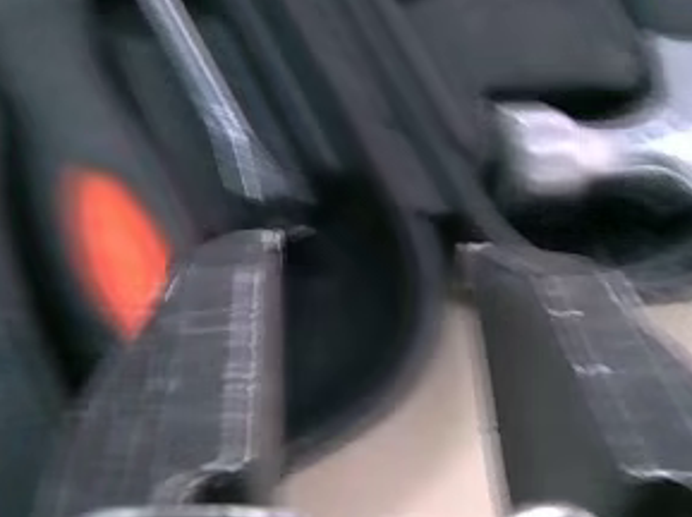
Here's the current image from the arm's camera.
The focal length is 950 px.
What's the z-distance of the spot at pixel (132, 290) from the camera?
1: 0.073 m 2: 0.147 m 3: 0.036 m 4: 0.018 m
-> 2: 0.147 m
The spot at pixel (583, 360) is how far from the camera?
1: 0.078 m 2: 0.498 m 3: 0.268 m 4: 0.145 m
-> 1: 0.078 m
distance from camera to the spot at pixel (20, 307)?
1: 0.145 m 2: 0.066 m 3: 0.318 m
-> 1: 0.145 m
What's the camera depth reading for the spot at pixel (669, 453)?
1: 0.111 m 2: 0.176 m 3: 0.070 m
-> 3: 0.070 m
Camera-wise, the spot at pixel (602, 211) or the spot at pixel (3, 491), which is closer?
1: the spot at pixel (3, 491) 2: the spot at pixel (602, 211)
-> 1: the spot at pixel (3, 491)
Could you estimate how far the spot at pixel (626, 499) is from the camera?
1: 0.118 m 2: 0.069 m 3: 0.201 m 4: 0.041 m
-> 2: 0.069 m
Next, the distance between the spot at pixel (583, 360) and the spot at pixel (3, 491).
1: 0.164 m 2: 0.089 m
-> 2: 0.089 m
